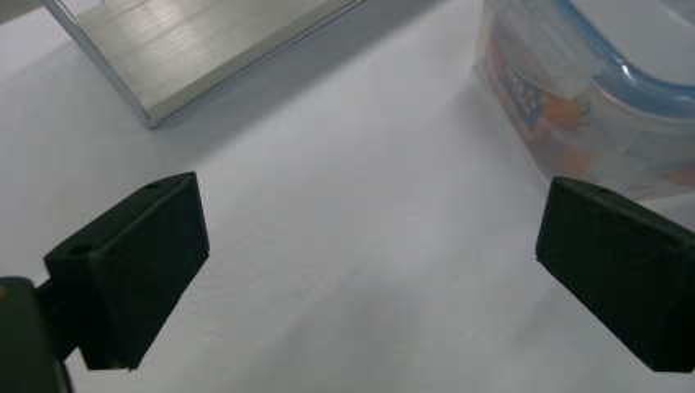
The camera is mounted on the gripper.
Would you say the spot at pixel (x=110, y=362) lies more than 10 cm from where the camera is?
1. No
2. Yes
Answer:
1
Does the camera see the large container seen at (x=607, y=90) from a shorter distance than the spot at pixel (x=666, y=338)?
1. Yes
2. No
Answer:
2
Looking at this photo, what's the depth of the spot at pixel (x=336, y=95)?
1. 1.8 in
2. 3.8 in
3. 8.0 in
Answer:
3
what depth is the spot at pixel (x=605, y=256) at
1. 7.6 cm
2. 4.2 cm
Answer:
1
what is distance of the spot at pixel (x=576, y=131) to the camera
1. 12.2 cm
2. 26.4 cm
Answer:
1
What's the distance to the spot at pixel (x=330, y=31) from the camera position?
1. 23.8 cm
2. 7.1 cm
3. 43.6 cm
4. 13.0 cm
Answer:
1
